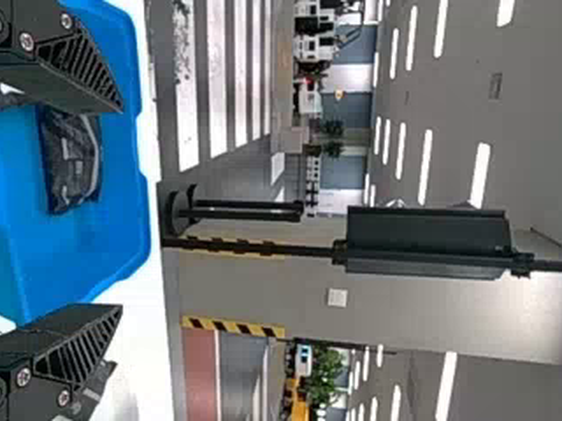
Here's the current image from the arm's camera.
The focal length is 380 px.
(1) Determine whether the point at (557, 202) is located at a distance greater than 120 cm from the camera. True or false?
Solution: True
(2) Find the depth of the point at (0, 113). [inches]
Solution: 14.1 in
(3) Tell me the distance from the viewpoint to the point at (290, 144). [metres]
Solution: 7.437 m
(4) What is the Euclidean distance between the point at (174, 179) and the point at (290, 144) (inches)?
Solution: 196.3 in
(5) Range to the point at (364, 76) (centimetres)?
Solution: 1083.8 cm
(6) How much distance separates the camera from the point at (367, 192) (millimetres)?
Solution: 10820 mm
